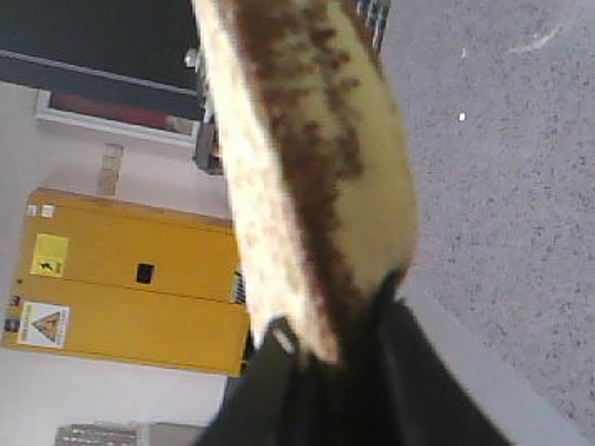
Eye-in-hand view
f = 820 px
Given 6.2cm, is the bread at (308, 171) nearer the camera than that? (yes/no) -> no
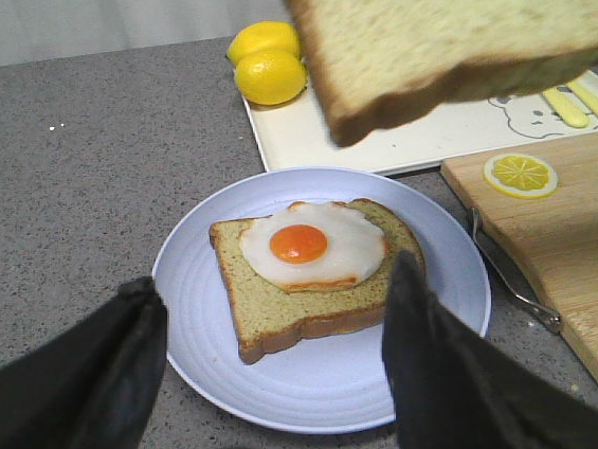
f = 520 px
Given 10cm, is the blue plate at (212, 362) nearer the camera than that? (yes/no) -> no
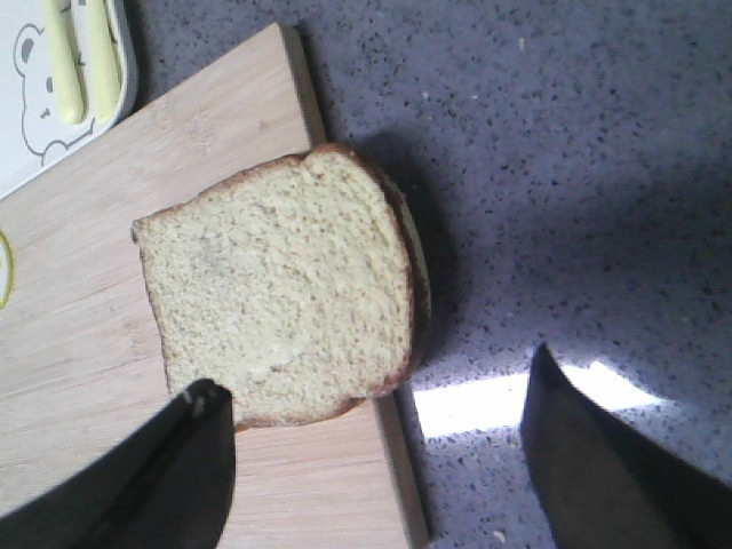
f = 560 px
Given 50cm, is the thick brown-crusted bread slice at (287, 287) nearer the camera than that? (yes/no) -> yes
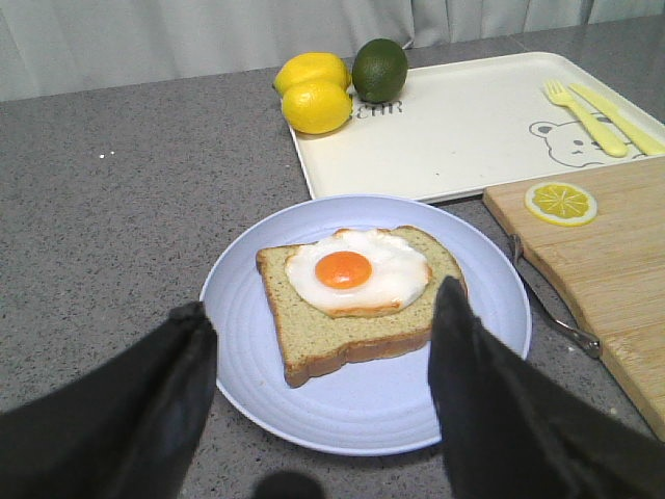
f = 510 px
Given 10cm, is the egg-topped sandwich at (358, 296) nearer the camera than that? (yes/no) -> no
